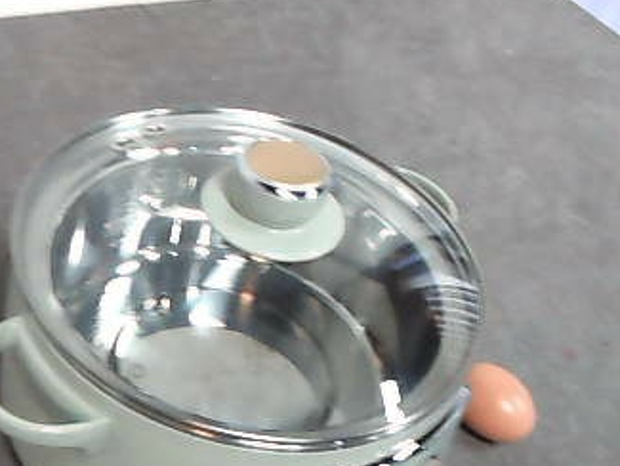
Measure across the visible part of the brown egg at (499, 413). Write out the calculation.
True span ≈ 4.6 cm
Edge pixels: (499, 367), (499, 440)
Span in the image = 440 - 367 = 73 px
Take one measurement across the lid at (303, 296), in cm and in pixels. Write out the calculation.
True span ≈ 23.4 cm
Edge pixels: (16, 207), (470, 348)
Span in the image = sqrt((470 - 16)^2 + (348 - 207)^2) = 475 px
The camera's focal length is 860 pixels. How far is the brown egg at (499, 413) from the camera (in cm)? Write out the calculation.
Depth = focal length * true span / span in the image = 860 * 4.6 / 73 = 54.2 cm
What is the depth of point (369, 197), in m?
0.502
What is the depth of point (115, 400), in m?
0.357
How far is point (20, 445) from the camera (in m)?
0.439
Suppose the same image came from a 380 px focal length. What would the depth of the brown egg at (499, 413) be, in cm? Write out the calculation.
Depth = focal length * true span / span in the image = 380 * 4.6 / 73 = 23.9 cm
